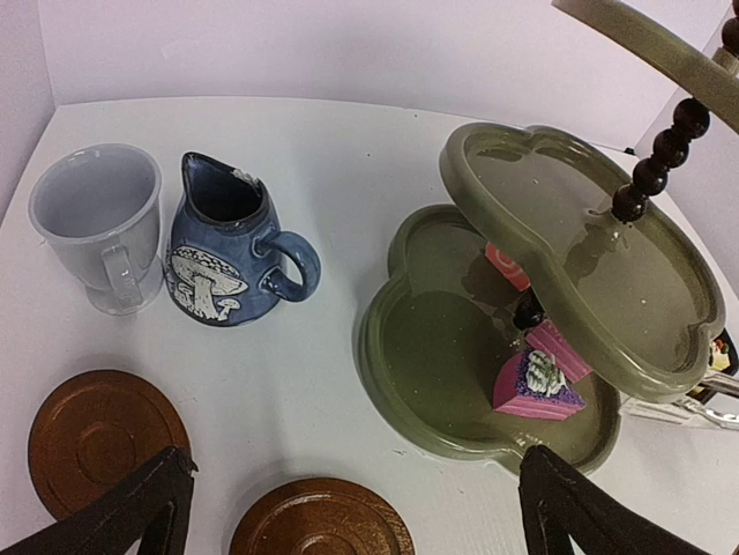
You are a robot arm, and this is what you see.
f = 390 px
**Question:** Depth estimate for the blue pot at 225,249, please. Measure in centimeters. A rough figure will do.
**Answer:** 22 centimeters

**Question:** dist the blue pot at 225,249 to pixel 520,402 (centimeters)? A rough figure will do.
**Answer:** 23 centimeters

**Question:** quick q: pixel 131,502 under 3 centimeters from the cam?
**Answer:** no

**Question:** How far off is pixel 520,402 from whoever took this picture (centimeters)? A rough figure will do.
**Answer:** 26 centimeters

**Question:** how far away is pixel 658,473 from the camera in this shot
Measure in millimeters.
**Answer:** 272 millimeters

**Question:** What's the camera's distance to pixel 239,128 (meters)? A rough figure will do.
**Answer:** 0.41 meters

